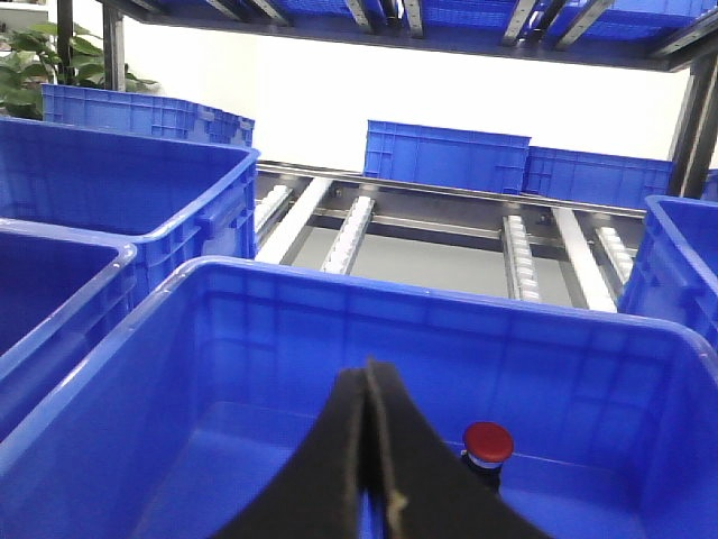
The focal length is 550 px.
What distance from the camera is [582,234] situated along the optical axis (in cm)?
107.6

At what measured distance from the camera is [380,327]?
486 millimetres

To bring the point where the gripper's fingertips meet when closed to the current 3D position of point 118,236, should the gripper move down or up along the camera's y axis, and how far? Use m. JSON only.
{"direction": "up", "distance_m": 0.051}

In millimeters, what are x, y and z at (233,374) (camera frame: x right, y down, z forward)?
(-119, 115, 540)

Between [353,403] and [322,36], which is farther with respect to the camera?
[322,36]

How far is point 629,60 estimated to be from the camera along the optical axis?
1.919 metres

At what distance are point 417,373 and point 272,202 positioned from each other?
64.8 cm

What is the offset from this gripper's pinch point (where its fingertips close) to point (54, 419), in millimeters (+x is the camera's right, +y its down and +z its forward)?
(-175, 61, 201)

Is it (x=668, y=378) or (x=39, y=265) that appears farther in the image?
(x=39, y=265)

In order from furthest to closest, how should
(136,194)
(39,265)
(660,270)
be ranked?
(136,194) → (660,270) → (39,265)

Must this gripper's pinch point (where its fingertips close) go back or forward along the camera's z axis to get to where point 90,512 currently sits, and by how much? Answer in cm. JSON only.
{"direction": "forward", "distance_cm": 24.6}

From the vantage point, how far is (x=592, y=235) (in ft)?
3.532

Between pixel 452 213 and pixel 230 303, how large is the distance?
0.720 meters

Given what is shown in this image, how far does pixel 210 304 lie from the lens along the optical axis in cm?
50.3

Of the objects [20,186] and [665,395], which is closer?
[665,395]

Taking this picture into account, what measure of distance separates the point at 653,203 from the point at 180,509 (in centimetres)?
64.3

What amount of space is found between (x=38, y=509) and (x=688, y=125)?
1.928m

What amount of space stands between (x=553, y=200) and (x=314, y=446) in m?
1.145

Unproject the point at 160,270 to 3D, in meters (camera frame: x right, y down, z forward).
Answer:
(-0.190, 0.013, 0.542)

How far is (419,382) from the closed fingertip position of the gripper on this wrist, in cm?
40.0

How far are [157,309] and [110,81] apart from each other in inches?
76.95

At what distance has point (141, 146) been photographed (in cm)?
81.6

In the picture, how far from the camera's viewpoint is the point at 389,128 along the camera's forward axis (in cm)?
148.1

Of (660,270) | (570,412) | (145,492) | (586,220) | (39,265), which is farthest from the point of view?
(586,220)

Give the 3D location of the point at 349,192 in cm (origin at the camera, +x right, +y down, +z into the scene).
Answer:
(-1.3, -13.5, 115.5)

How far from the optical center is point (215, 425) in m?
0.531

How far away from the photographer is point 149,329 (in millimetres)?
416
